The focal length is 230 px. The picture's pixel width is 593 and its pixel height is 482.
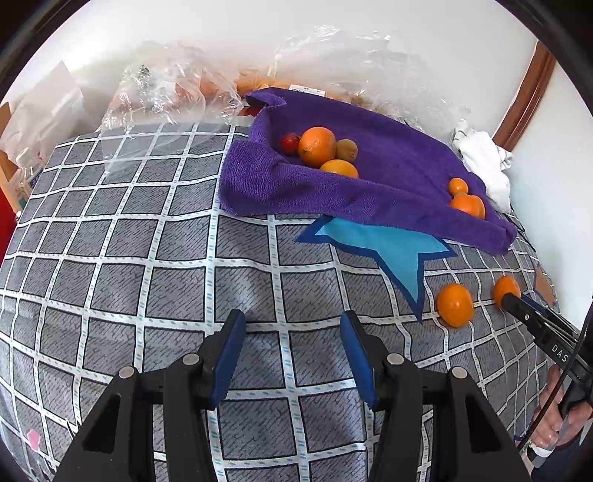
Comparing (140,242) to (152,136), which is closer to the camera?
(140,242)

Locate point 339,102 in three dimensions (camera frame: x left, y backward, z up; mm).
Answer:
(-66, -268, 222)

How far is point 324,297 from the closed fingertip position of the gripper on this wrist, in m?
0.023

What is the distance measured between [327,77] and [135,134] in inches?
12.51

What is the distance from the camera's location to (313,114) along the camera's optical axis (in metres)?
0.267

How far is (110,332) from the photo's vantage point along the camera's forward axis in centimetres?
9.5

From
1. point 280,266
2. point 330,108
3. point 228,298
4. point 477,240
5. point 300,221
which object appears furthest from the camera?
point 330,108

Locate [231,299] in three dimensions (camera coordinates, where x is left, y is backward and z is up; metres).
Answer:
(0.034, -0.123, -0.023)

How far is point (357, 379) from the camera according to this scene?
0.081 meters

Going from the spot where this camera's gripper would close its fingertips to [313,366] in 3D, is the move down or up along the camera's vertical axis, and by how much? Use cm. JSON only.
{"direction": "down", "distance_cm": 2.4}

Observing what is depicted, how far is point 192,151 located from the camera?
190 millimetres

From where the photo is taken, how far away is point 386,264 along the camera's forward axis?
169 millimetres

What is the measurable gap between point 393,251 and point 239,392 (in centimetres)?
15.4

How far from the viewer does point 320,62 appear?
0.282 m

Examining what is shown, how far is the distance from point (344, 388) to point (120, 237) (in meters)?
0.175

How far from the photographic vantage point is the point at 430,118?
13.78 inches

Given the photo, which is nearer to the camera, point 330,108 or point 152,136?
point 152,136

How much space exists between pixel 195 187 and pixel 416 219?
0.191m

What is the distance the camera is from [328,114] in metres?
0.271

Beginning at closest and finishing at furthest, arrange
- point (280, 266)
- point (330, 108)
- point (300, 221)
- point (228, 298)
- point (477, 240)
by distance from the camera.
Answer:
point (228, 298) < point (280, 266) < point (300, 221) < point (477, 240) < point (330, 108)

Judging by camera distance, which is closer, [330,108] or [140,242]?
[140,242]

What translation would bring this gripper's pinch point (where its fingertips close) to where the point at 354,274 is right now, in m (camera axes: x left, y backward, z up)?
(-0.043, -0.024, 0.023)

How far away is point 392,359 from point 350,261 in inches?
3.75

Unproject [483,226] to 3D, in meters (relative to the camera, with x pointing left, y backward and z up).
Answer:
(-0.222, -0.196, 0.036)

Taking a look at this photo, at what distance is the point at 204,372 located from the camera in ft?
0.228

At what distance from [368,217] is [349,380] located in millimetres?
126

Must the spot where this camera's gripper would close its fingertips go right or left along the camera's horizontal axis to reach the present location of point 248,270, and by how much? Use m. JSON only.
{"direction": "left", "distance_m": 0.027}
